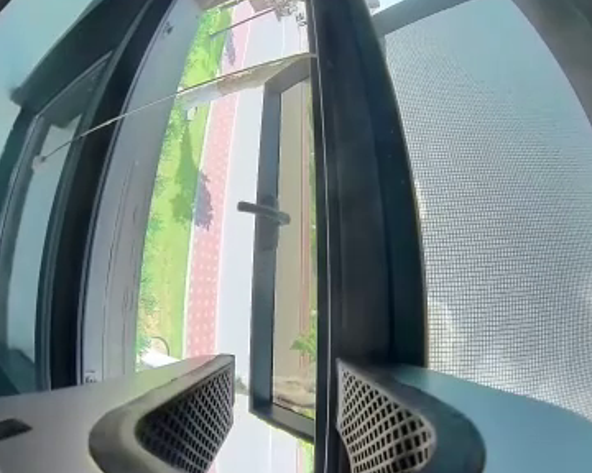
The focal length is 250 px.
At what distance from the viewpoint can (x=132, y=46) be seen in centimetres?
23.6

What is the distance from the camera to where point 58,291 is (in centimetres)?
16.6

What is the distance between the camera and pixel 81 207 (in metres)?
0.189

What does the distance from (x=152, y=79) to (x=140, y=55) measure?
0.124ft

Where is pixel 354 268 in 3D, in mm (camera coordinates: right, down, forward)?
(27, 15, 112)

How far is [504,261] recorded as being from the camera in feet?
0.735

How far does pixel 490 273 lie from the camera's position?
22.6 cm

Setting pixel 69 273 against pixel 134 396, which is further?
pixel 69 273

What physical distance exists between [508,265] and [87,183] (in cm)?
44.2

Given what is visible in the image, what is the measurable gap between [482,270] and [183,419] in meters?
0.285

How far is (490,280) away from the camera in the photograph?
22.6 cm

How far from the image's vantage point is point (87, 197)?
0.194m

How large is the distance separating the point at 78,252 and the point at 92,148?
0.106 metres

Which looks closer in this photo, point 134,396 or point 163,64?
point 134,396

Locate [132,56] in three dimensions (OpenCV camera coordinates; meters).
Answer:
(-0.203, -0.227, 0.235)

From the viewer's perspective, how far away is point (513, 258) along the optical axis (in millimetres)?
222
